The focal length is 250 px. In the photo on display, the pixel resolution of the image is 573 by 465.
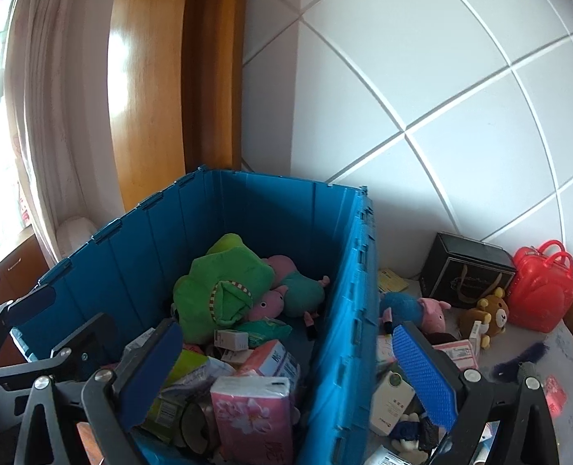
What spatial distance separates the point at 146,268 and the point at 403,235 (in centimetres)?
67.9

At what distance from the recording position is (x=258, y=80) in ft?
1.961

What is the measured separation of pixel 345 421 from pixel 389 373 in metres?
0.338

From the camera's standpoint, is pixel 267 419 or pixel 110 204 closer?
pixel 267 419

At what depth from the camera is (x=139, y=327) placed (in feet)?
1.304

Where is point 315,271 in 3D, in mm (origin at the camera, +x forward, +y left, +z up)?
(655, -76, -102)

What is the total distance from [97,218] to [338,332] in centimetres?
136.0

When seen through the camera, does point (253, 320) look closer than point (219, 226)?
Yes

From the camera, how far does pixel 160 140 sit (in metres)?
0.590

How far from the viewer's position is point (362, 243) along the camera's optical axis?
330 mm

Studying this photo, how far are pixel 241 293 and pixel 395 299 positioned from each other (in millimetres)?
352

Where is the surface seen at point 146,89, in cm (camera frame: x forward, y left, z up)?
(52.2, 36.8, 39.0)

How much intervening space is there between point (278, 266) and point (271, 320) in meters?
0.157

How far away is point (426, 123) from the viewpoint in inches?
21.26

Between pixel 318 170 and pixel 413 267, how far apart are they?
43.1 cm

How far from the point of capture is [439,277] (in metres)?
0.595

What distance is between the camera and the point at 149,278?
43.0 cm

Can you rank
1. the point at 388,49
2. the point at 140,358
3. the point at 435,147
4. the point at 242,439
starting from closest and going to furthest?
the point at 140,358
the point at 242,439
the point at 388,49
the point at 435,147

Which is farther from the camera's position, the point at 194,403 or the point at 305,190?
the point at 305,190

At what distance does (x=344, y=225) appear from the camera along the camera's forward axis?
22.97 inches

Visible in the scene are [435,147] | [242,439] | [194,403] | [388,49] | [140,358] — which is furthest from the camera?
[435,147]

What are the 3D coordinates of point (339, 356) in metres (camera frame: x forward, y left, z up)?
(0.200, -0.047, -0.109)

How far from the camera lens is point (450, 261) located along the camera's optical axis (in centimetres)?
56.3
